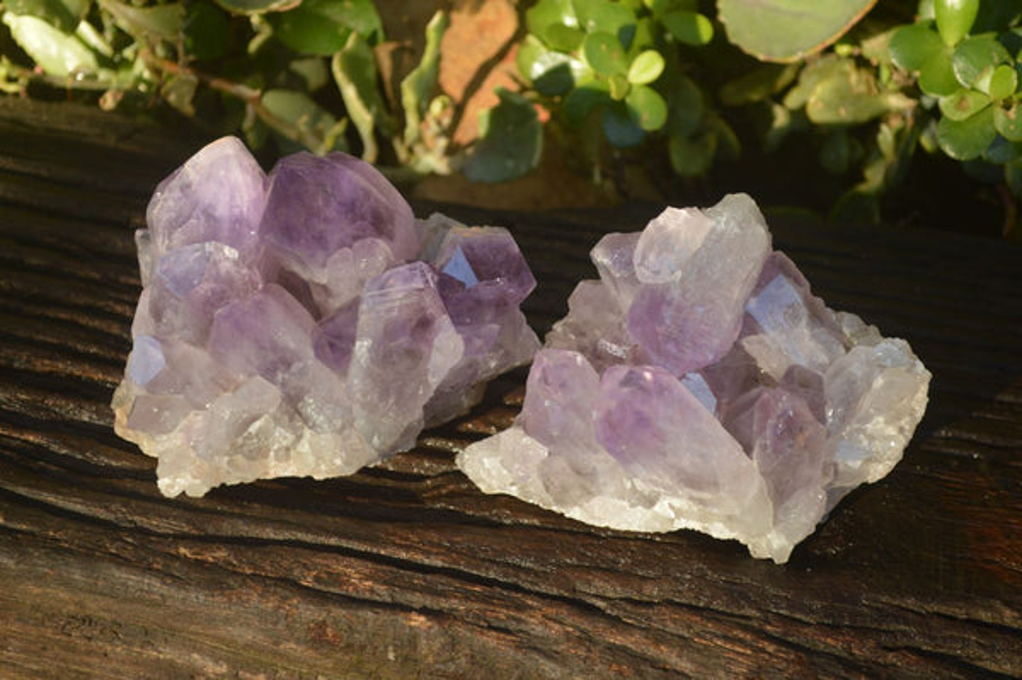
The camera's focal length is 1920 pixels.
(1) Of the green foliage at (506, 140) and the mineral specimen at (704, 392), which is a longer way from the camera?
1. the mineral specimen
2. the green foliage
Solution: 2
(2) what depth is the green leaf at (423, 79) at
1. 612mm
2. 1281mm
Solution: 1
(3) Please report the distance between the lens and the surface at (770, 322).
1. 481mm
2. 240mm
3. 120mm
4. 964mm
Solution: 1
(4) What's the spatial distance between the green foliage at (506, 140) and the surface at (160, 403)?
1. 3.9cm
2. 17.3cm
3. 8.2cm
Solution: 2
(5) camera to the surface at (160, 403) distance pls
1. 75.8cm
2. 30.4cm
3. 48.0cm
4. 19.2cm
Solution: 3
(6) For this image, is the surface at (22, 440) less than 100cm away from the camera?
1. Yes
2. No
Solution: 1
